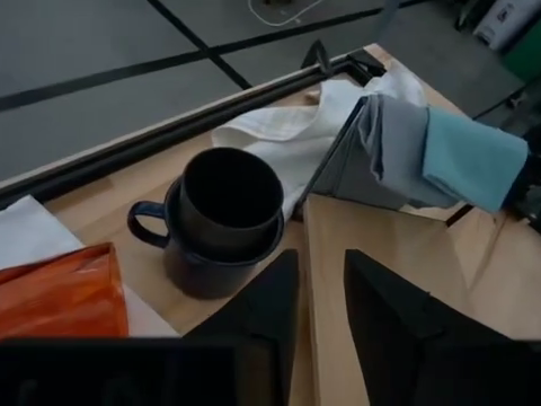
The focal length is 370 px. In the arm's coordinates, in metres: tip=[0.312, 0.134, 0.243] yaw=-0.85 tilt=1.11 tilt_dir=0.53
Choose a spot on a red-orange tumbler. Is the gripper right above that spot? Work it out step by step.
Red-orange tumbler: at (32, 299)
Where the gripper would land: below the image
Gap right in the image: about -0.125 m
Gap up in the image: about 0.050 m
Image right, in the arm's axes = (cos(yaw), sin(yaw)) = (cos(-0.85), sin(-0.85)) = (0.660, -0.751)
Image up, in the arm's axes = (-sin(yaw), cos(yaw)) = (0.751, 0.660)
Move = gap right * image right + gap up * image up = -0.125 * (0.660, -0.751) + 0.050 * (0.751, 0.660) = (-0.045, 0.127) m
Target = tip + move = (0.312, 0.134) + (-0.045, 0.127) = (0.267, 0.261) m
Length of the move = sqrt((-0.045)^2 + 0.127^2) = 0.135 m
Lined up (within 0.02 m)? 0.135 >= 0.02, so no
